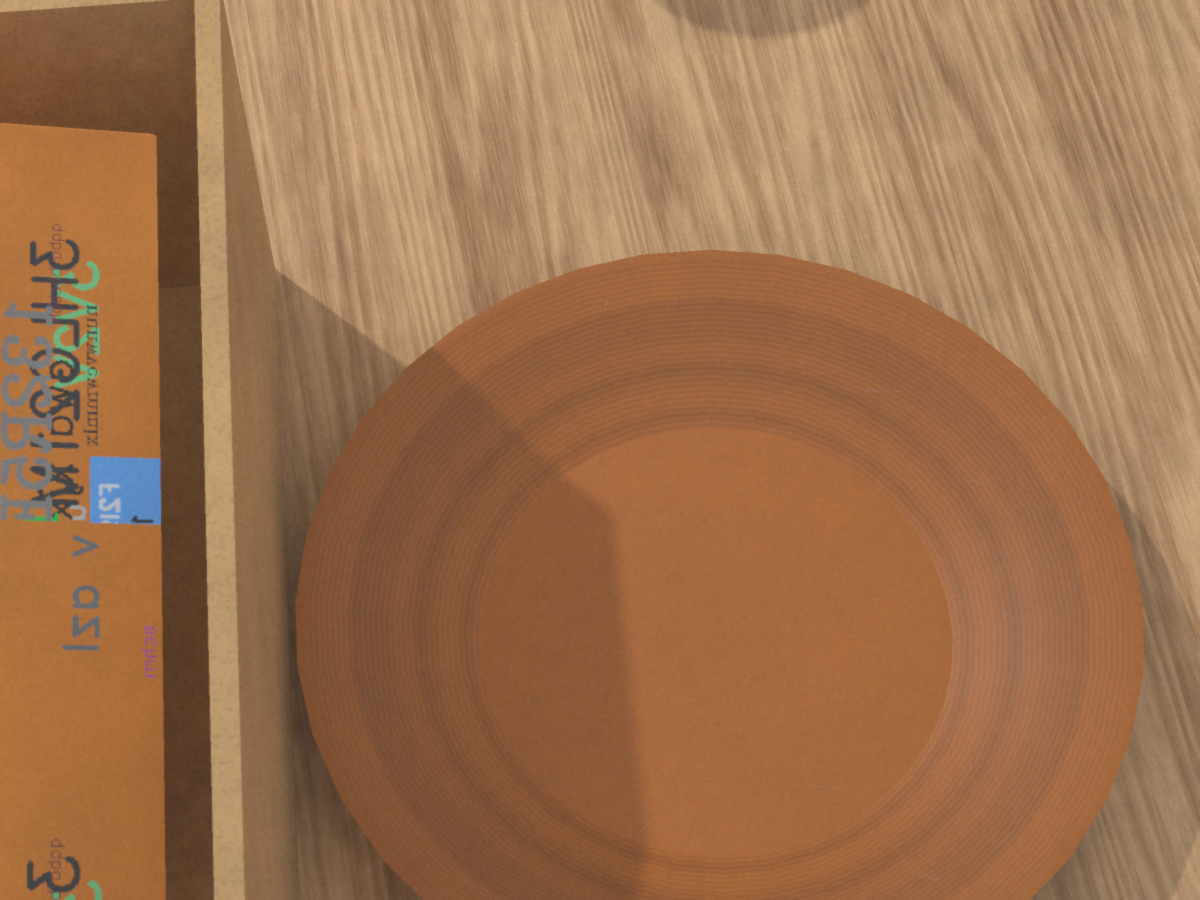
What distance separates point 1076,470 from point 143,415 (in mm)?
236

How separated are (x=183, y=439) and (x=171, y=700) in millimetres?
73

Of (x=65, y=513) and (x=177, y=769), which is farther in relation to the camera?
(x=177, y=769)

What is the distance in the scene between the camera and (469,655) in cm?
64.0

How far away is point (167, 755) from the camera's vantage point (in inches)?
24.77

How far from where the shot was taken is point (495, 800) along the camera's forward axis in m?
0.62

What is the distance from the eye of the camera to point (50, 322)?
55.0cm

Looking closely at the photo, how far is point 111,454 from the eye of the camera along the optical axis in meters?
0.54

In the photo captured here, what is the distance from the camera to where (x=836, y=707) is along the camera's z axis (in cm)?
63.5

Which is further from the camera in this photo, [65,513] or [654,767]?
[654,767]

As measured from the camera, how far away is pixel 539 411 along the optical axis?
2.191 ft

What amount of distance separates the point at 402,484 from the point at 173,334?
82mm

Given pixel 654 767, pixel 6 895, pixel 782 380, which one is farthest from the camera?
pixel 782 380

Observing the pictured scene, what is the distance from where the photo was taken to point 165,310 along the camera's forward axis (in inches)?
27.22

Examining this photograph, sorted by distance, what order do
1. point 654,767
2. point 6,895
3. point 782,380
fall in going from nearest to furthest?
1. point 6,895
2. point 654,767
3. point 782,380

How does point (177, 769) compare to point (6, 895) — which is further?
point (177, 769)

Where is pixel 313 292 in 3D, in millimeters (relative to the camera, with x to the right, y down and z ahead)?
(-76, -42, 698)

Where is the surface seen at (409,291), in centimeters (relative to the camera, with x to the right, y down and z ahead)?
(-5.1, -4.2, 69.8)

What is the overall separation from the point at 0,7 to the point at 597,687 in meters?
0.21

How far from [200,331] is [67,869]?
0.21 meters

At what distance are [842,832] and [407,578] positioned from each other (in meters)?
0.12

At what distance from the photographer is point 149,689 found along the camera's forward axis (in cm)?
53.0

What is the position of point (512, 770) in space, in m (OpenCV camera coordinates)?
(-0.021, 0.076, 0.625)
